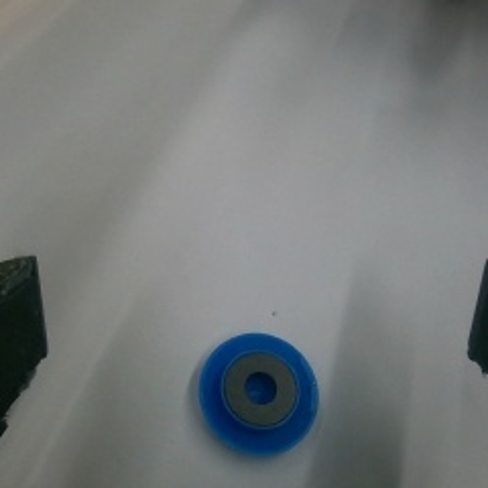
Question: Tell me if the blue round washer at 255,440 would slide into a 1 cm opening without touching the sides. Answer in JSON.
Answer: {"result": false}

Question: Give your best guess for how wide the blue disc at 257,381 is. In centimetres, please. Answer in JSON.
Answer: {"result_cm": 2.9}

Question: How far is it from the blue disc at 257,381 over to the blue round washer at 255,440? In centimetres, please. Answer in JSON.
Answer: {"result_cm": 1.4}

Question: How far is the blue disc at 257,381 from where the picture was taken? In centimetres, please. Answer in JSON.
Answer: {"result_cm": 11.1}

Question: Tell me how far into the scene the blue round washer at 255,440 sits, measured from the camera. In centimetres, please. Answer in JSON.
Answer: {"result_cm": 10.3}

